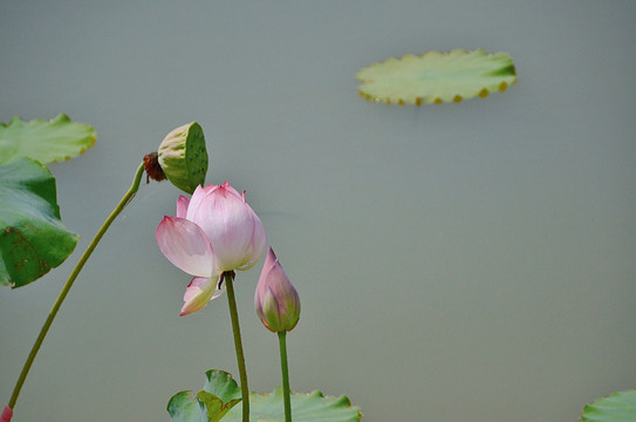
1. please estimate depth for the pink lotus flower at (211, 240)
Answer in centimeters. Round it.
96cm
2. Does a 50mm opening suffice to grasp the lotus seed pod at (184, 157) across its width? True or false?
false
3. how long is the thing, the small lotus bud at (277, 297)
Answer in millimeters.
95mm
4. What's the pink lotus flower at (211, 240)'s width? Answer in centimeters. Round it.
16cm
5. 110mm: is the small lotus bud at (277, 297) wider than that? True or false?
false
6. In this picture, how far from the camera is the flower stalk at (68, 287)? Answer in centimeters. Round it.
116cm
